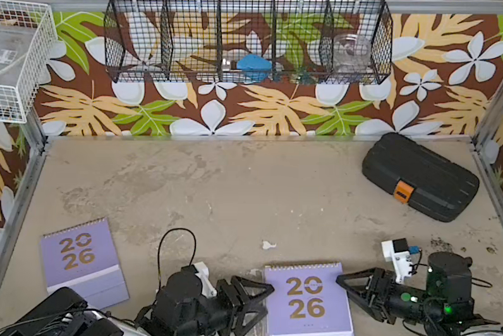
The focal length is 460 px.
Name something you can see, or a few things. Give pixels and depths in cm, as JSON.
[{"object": "black tool case orange latch", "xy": [436, 186], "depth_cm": 106.1}, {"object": "black wire basket back", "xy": [190, 31], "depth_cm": 100.9}, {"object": "blue object in basket", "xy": [256, 69], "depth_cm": 94.5}]
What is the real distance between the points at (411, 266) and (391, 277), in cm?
7.2
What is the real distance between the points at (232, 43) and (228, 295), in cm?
54.3
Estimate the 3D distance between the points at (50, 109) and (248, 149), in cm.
52.7
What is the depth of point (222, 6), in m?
0.945
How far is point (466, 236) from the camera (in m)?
1.048
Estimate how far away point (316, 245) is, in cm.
104.1
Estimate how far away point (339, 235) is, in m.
1.053
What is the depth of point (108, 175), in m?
1.162
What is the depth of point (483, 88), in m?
1.149
